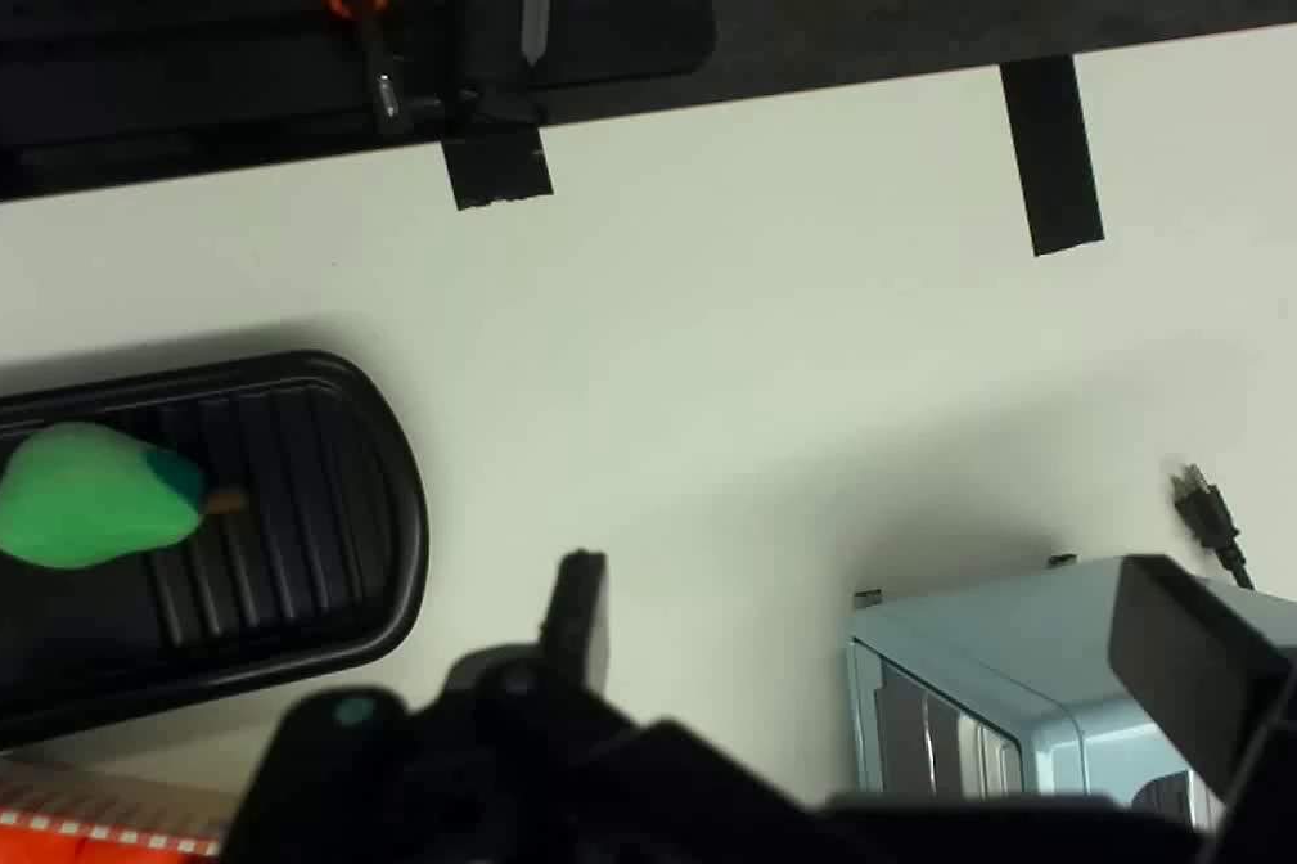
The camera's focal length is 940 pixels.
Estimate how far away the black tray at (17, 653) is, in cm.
43.0
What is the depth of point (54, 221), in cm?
42.6
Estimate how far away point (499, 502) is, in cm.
49.3
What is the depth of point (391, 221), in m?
0.46
